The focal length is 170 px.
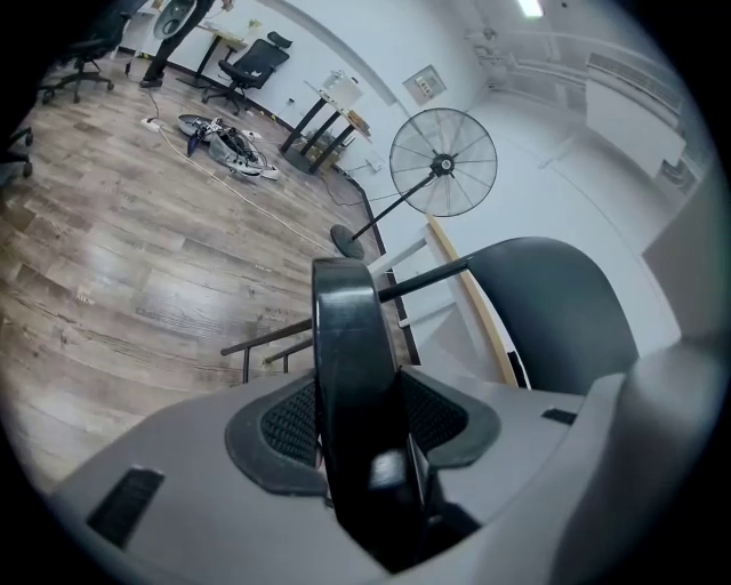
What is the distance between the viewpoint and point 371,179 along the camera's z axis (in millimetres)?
2893

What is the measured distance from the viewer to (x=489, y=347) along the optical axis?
394 millimetres

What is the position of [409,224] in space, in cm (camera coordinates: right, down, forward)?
(58.6, -80.6, 206.1)

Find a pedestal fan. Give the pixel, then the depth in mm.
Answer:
(444,163), 977 mm

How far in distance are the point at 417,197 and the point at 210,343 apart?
1.539 m

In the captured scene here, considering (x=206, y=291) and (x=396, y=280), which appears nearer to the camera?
(x=206, y=291)

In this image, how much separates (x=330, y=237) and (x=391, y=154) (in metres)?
0.828

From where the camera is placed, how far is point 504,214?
1310 millimetres

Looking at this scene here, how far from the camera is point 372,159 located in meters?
2.587

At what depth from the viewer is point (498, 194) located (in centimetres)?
137.3

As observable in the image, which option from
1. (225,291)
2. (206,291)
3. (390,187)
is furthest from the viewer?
(390,187)

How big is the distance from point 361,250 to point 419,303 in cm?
79.3

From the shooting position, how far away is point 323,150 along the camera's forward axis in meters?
2.137

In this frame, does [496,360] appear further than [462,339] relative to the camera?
No

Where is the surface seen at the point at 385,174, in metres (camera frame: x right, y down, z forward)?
(0.395, -2.003, 2.690)

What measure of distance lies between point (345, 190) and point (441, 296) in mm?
2104

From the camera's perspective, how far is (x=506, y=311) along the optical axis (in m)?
0.200

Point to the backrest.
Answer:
(560, 314)

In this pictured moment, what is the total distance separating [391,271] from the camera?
2028mm
